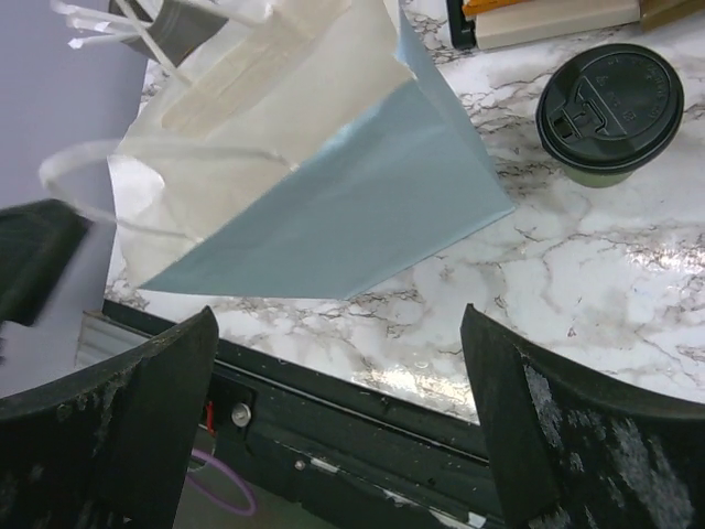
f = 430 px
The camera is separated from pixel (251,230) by 26.3cm.
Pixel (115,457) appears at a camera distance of 8.7cm.
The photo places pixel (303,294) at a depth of 41.8cm.
